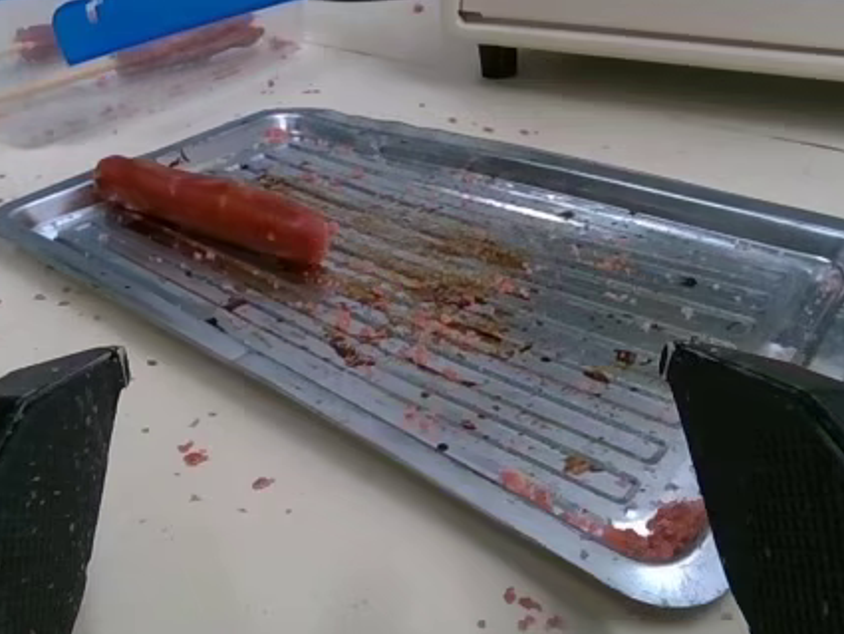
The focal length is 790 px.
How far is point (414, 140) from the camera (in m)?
0.29
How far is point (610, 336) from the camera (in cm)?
18.7
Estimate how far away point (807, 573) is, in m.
0.07
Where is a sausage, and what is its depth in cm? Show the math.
Pixel: (223, 209)
Endpoints: (204, 233), (221, 180)
Apparent size = √((221 - 204)² + (233 - 180)²) = 56 px
True size ≈ 1.6 cm
Depth = focal length · true size / apparent size = 790 · 1.6 / 56 = 22.6 cm
